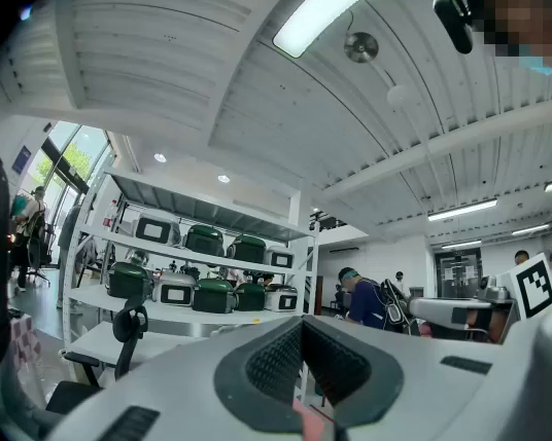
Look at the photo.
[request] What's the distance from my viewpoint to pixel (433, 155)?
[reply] 3.7 feet
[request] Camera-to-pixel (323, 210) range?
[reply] 8.6 feet
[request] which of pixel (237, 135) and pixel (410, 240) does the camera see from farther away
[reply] pixel (410, 240)
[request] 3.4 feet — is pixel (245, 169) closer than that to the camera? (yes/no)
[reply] no
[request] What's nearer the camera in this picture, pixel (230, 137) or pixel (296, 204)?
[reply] pixel (230, 137)
